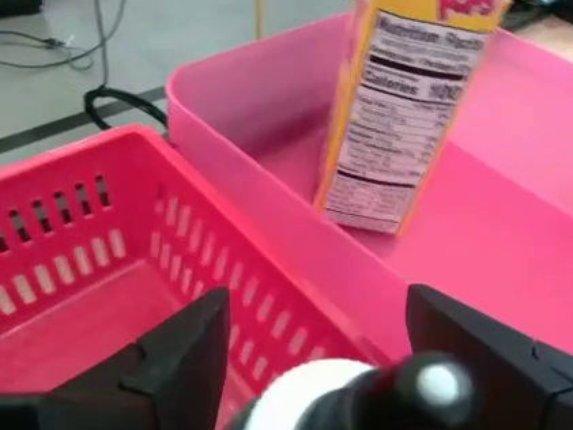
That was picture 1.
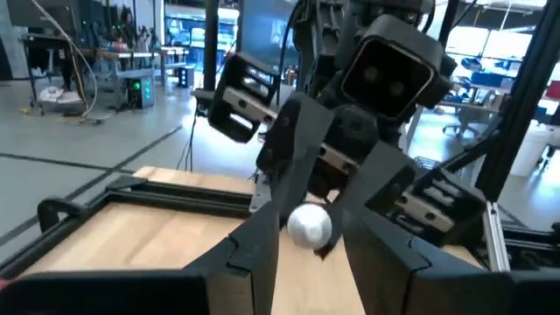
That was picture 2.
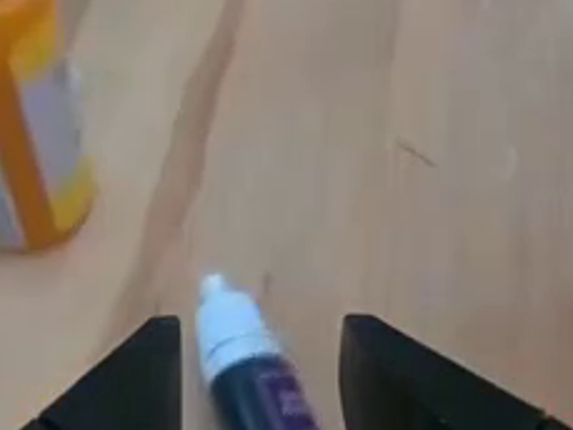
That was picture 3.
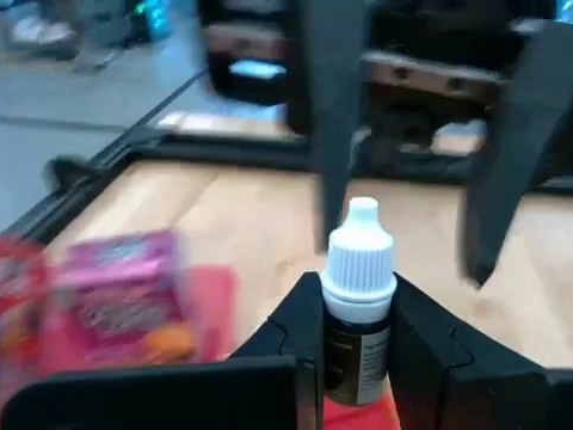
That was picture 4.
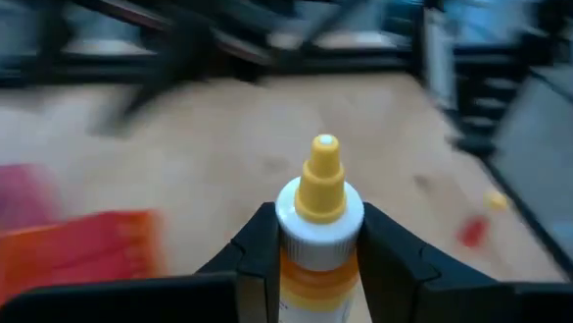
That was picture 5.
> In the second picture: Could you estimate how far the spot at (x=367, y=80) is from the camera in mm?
184
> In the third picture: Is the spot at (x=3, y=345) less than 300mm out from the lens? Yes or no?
yes
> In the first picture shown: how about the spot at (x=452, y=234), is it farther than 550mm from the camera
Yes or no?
no
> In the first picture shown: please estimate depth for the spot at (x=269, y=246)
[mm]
125
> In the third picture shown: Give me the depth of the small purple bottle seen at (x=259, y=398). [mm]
163
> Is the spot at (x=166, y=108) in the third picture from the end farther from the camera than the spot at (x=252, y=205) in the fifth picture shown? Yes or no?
no
